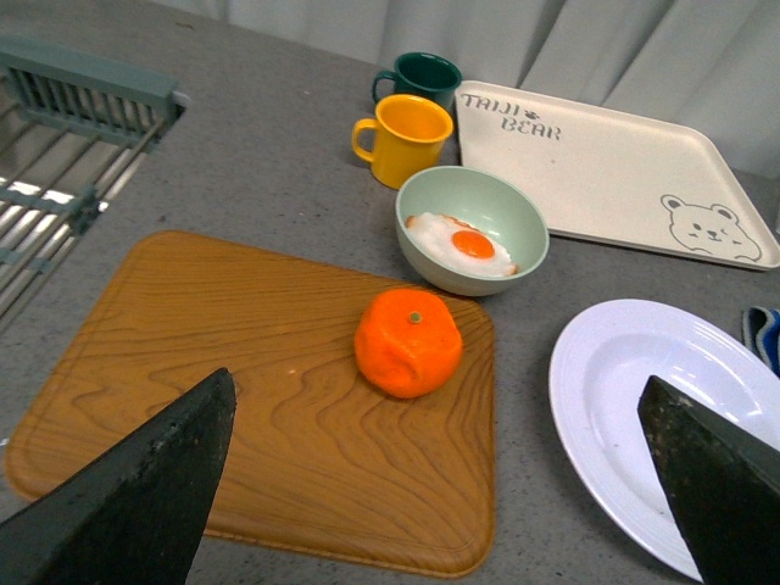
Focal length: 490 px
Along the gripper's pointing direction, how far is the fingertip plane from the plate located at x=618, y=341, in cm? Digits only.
25.2
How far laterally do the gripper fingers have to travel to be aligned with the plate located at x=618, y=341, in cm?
18.1 right
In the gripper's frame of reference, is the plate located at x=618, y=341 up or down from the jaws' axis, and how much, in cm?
16.5 down
